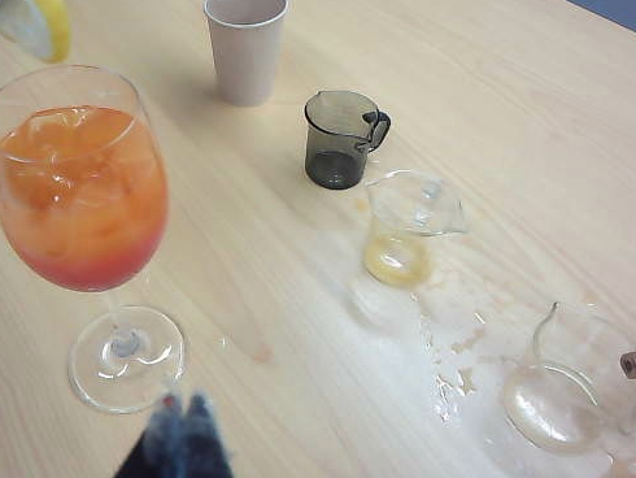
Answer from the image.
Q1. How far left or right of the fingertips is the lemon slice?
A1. Left: 7.4 cm.

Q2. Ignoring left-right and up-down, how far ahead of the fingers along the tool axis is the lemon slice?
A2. Approximately 15.7 cm.

